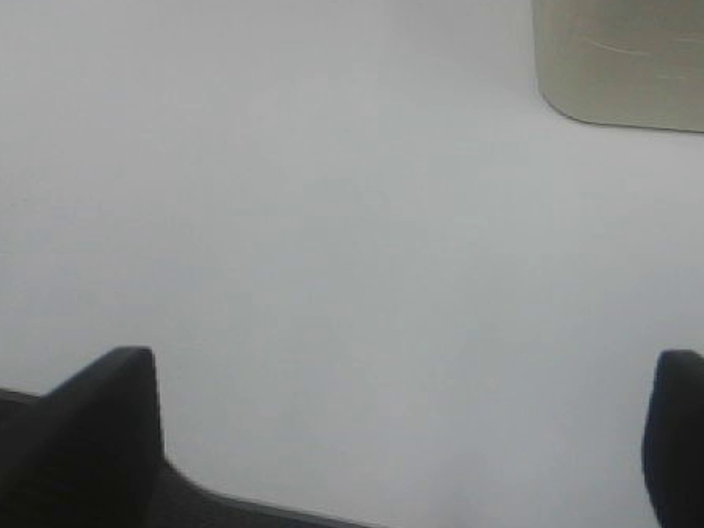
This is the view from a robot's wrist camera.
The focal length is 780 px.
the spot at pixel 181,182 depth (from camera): 44cm
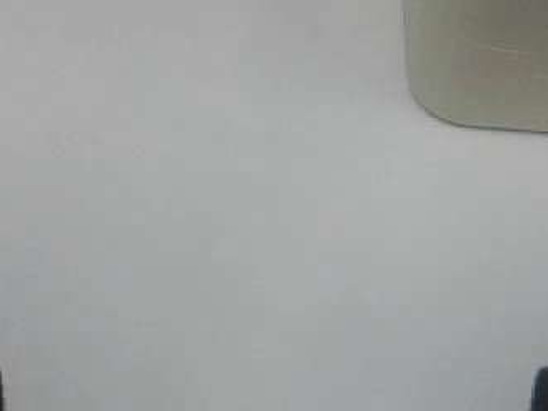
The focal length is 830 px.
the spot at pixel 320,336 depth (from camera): 40cm
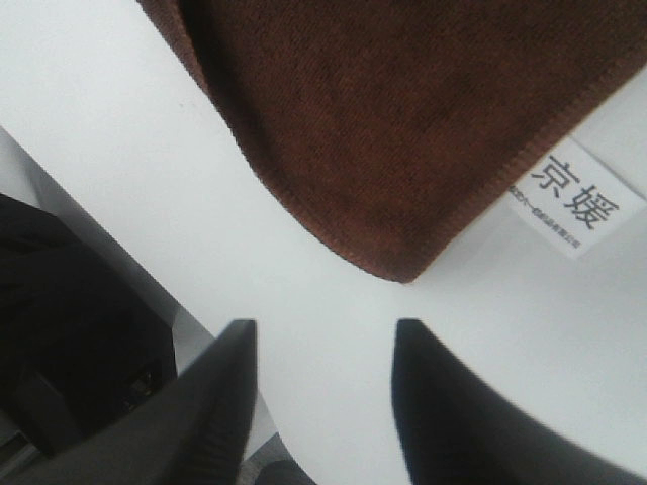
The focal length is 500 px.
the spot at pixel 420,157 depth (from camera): 14cm
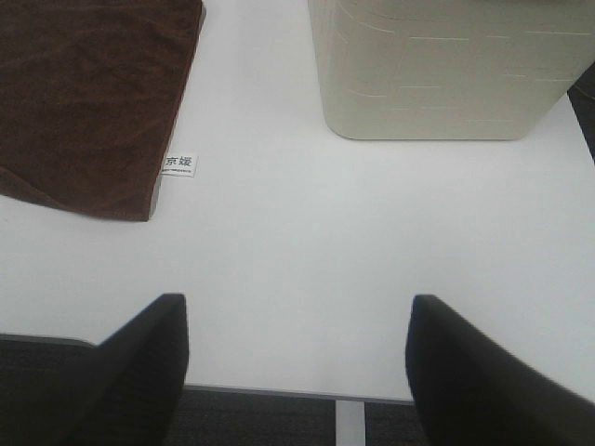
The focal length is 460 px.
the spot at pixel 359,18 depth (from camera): 34cm
